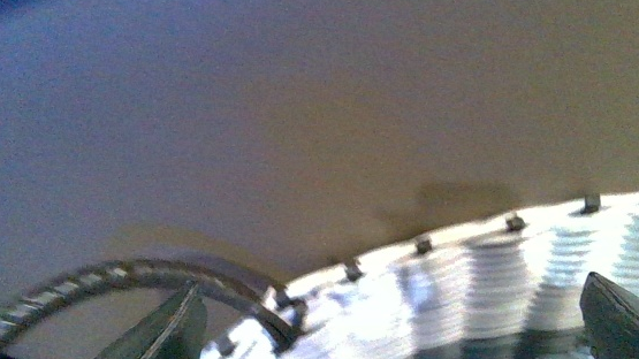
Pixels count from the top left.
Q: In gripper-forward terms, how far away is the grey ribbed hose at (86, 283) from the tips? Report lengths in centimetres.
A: Around 5.2 centimetres to go.
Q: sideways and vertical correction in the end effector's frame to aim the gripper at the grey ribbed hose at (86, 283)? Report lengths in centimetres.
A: You'd move 10.3 centimetres left and 4.6 centimetres down.
